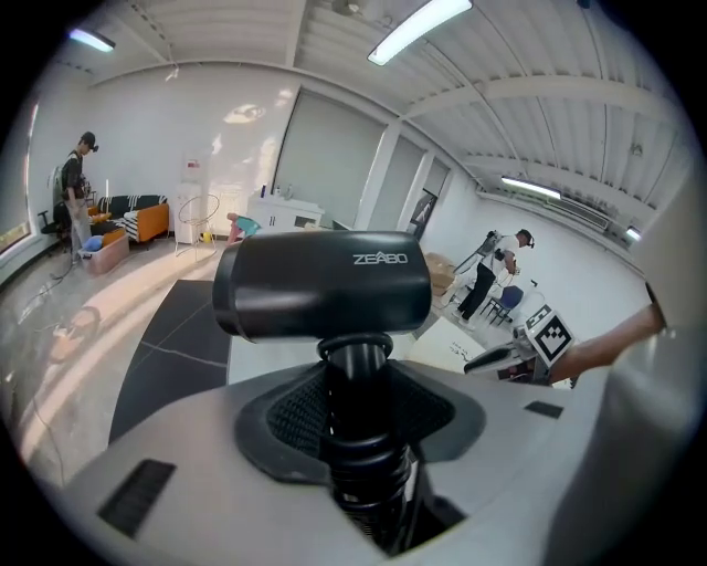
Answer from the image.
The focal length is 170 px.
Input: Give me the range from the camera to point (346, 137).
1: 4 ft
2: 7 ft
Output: 2: 7 ft
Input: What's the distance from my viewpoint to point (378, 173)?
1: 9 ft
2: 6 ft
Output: 1: 9 ft
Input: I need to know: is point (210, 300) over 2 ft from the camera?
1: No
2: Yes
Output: 1: No
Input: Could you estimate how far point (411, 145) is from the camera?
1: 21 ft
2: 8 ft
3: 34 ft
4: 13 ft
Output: 2: 8 ft
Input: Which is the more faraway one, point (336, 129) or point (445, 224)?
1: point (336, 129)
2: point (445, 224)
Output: 2: point (445, 224)
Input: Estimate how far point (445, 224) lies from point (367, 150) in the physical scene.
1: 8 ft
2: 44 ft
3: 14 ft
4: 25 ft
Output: 1: 8 ft
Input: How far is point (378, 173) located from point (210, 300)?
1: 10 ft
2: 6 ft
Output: 1: 10 ft
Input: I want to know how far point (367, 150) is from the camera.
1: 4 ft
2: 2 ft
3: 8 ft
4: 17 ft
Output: 3: 8 ft
